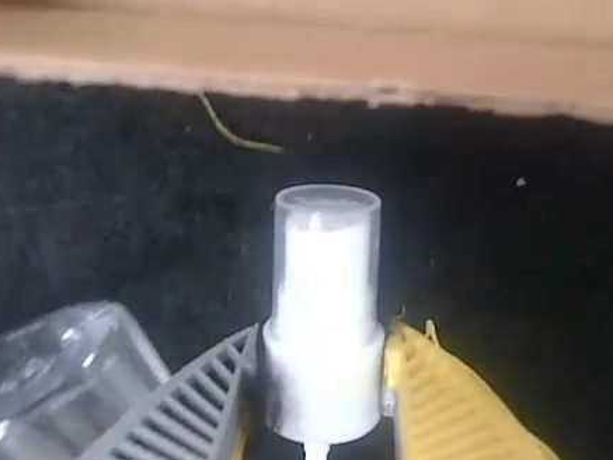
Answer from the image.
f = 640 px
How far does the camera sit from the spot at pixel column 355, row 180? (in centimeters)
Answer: 13 cm, roughly.
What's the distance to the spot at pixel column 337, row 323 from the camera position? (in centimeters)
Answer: The depth is 12 cm.
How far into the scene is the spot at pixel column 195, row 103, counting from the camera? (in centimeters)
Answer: It's about 13 cm away.
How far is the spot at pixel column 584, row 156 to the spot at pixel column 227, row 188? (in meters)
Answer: That's roughly 0.07 m.
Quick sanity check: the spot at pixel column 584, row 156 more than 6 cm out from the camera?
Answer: Yes
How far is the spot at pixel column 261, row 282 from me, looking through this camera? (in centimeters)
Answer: About 14 cm from the camera.
